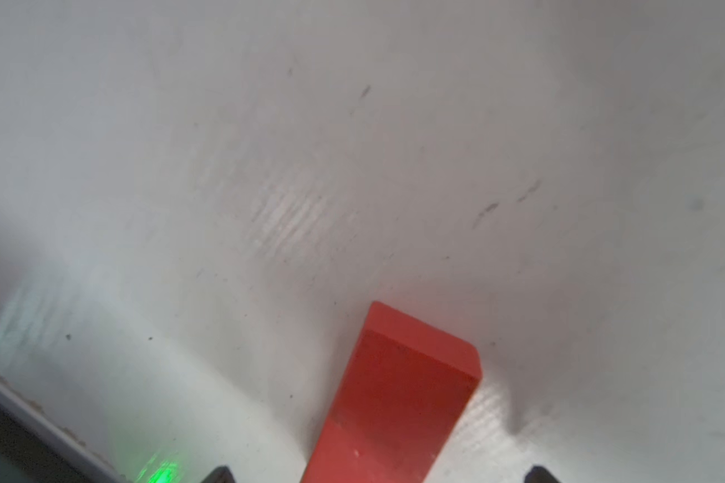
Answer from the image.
<question>How much more forward travel do the fingers need to be level with the small flat red wooden plank located at 390,417? Report lengths in inches. Leave out the unit.</question>
<answer>0.2</answer>
<question>How far must the end effector travel sideways and vertically to aim directly at the small flat red wooden plank located at 390,417? Report lengths in inches. Leave out the unit. Positive means right and up.</question>
<answer>0.3, 0.5</answer>
